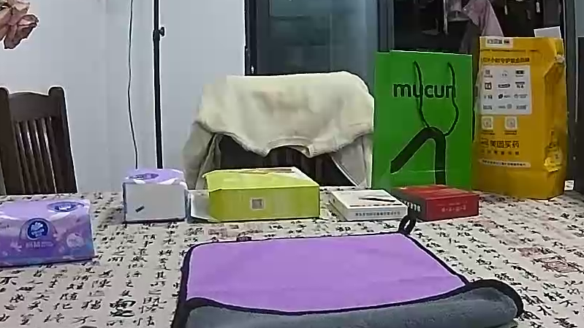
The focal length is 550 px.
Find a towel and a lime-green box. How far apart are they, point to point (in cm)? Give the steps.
Towel: pixel (319, 113), depth ≈ 178.5 cm
Lime-green box: pixel (238, 193), depth ≈ 81.8 cm
Offset across the image ≈ 33.0 cm
Depth offset = 178.5 - 81.8 = 96.7 cm
Total distance = sqrt(offset across the image^2 + depth offset^2) = sqrt(33.0^2 + 96.7^2) = 102.2 cm
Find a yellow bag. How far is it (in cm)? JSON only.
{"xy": [522, 123], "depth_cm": 94.5}
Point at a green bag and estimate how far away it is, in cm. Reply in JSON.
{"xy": [421, 90], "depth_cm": 94.3}
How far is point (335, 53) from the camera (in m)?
2.49
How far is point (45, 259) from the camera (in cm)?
60.6
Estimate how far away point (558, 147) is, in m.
0.97
